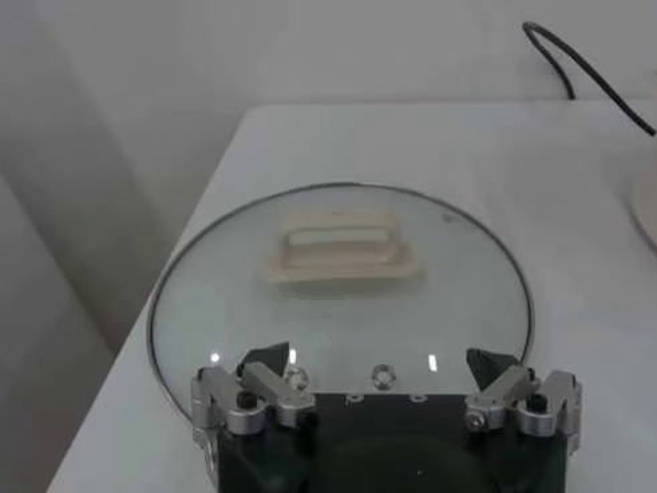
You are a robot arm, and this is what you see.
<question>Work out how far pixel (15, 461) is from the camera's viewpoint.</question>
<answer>57.5cm</answer>
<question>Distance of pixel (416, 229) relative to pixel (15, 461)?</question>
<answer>58.4cm</answer>
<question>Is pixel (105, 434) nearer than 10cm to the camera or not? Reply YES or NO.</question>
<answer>NO</answer>
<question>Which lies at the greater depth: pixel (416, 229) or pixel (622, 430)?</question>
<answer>Pixel (416, 229)</answer>
